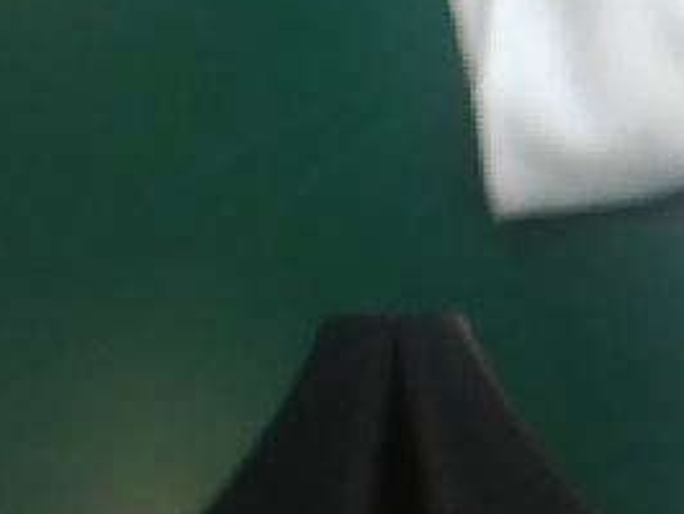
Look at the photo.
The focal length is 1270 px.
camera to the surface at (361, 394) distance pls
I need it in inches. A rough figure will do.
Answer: It's roughly 4 in from the lens.
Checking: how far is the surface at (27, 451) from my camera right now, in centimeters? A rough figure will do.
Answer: Looks like 39 cm.
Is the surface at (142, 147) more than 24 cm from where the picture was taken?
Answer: Yep
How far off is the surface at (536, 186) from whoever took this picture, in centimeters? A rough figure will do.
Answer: I'd estimate 33 cm.
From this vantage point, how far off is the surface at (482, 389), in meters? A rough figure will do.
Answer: 0.10 m, roughly.
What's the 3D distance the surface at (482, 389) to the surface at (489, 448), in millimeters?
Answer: 10 mm or so.
